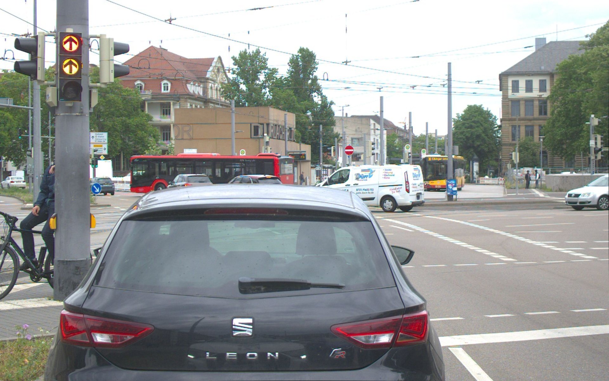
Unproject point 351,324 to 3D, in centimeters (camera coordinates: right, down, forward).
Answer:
(19, 54, 425)

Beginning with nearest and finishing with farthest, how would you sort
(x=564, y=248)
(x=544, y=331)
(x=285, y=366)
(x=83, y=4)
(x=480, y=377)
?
(x=285, y=366) < (x=480, y=377) < (x=544, y=331) < (x=83, y=4) < (x=564, y=248)

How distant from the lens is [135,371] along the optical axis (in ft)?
13.6

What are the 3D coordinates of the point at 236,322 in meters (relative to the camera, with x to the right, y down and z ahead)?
(-0.25, 0.52, 4.18)

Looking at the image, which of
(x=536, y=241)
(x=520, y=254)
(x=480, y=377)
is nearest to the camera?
(x=480, y=377)

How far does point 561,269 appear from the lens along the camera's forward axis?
1884 cm

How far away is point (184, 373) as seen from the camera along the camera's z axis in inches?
164

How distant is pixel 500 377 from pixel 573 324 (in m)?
3.54

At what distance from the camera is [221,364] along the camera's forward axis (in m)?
4.19

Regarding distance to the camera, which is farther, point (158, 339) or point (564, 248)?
point (564, 248)

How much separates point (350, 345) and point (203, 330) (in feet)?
1.90

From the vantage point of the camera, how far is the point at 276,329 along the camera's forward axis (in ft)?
13.8

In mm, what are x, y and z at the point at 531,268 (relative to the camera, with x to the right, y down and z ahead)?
(3977, 1414, 18852)

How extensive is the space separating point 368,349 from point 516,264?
1594 centimetres

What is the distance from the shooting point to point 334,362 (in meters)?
4.23

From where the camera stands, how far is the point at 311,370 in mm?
4182

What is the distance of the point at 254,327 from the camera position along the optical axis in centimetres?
418

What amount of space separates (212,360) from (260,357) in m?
0.19

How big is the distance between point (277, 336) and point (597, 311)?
9.34 m

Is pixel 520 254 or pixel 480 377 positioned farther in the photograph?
pixel 520 254

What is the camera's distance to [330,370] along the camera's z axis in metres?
4.24

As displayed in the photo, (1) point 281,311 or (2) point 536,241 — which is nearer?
(1) point 281,311

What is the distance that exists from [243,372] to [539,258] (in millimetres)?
17682
